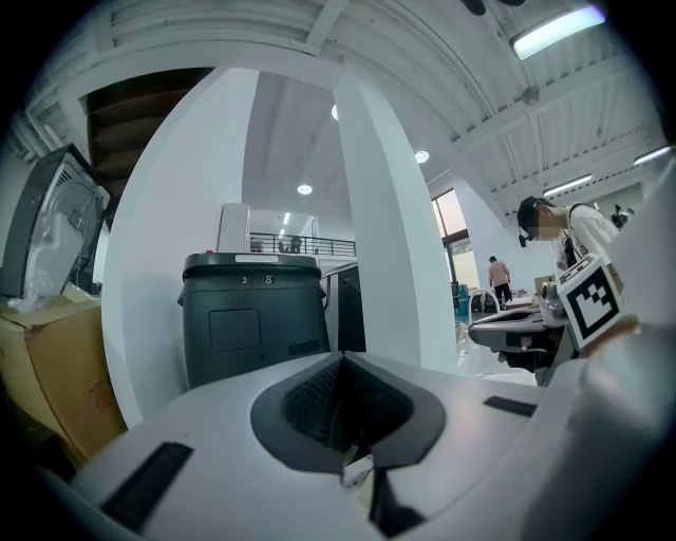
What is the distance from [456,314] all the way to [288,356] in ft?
13.825

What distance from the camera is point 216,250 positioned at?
1.292m

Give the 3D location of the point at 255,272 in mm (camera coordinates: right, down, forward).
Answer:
(-277, 3, 486)

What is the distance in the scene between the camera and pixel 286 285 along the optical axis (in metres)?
0.545

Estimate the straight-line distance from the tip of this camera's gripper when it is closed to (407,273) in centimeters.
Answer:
33.2

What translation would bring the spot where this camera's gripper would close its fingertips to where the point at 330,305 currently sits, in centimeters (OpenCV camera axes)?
(-6.8, 16.2, 86.4)

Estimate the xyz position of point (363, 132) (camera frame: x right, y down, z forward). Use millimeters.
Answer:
(98, -563, 523)

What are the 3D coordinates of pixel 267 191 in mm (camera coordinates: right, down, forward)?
(-2409, -2668, 4756)

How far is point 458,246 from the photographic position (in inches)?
174.87

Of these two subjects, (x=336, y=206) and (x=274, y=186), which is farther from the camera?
(x=336, y=206)

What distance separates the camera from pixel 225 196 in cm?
146.1

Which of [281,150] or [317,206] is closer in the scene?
[281,150]

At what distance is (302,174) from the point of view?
445.7cm

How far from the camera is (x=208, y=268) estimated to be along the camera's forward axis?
405 millimetres

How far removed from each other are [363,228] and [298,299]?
35.0 cm

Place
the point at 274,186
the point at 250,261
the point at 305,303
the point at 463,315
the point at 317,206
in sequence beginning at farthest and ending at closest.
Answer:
the point at 317,206, the point at 274,186, the point at 463,315, the point at 305,303, the point at 250,261

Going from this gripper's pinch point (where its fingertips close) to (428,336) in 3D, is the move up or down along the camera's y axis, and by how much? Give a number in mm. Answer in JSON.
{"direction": "down", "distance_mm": 118}

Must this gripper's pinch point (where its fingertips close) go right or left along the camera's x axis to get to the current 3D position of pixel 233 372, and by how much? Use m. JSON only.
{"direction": "left", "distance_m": 0.339}

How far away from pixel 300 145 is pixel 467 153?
3871 millimetres

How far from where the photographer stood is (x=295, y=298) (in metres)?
0.555

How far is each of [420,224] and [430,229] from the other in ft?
0.172

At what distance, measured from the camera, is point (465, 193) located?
3769mm

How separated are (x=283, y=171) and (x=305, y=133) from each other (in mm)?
1386

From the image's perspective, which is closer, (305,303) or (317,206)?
(305,303)

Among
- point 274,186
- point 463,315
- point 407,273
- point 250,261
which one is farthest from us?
point 274,186

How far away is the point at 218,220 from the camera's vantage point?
1298 millimetres

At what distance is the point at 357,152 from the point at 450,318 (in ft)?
2.349
